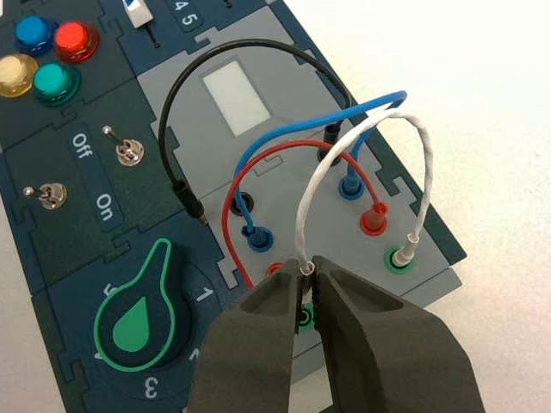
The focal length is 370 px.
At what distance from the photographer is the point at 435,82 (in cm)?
30.3

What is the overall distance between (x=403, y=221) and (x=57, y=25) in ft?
0.89

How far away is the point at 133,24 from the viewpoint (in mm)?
248

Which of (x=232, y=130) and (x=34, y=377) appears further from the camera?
(x=34, y=377)

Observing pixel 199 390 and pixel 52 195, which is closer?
pixel 199 390

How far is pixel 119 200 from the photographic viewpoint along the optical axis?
219mm

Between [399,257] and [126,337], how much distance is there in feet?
0.45

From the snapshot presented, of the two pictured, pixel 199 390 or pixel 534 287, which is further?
pixel 534 287

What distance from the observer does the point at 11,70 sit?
0.25 metres

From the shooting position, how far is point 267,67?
0.753 feet

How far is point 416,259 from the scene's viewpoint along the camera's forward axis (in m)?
0.18

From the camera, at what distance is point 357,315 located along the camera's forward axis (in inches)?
3.42

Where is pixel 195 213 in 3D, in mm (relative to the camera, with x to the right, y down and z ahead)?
(-41, 4, 188)

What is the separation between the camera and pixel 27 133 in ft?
0.79

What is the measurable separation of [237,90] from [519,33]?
254mm

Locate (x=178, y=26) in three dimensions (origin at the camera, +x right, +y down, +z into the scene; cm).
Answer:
(-6.5, -12.2, 24.8)
